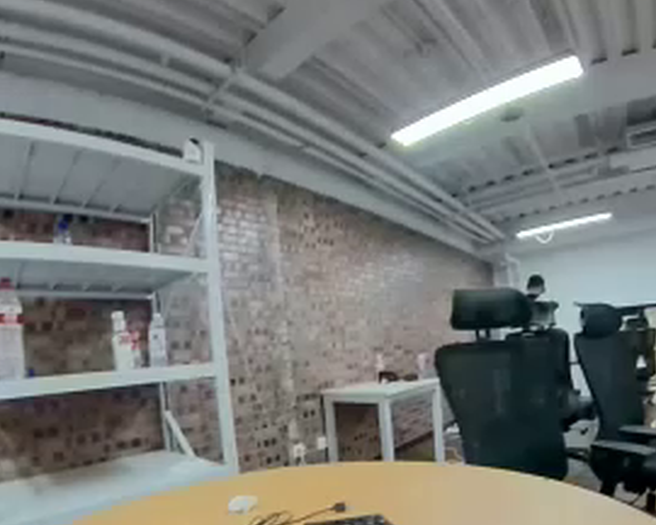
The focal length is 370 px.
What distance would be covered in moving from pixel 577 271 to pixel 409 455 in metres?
2.852

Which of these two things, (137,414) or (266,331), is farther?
(266,331)

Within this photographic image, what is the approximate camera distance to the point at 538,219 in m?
4.054

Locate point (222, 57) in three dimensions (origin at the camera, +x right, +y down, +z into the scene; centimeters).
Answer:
(-61.3, -122.9, 212.2)

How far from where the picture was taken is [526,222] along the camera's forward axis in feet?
13.632

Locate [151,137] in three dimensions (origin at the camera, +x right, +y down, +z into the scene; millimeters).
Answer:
(-939, -707, 1941)

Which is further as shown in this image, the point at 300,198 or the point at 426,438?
the point at 426,438

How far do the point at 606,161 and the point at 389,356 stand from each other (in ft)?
8.464

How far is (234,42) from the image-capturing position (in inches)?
79.95

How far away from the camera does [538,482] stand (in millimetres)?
503

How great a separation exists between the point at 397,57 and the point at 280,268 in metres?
1.506

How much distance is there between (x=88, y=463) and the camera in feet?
4.301

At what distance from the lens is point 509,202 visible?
3.792m

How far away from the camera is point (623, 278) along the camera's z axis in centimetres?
332.5

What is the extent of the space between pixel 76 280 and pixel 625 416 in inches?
90.76

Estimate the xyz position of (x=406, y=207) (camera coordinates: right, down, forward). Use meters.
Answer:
(0.744, -0.535, 3.540)

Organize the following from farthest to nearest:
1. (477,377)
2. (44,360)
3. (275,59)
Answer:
(275,59), (44,360), (477,377)

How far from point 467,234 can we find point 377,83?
238.1 cm

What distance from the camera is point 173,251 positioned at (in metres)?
1.901

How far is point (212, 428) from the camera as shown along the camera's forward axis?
1.777 m

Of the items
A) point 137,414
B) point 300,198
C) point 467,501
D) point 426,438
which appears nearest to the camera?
point 467,501

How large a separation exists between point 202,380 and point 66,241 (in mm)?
967

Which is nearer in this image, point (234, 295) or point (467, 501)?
point (467, 501)
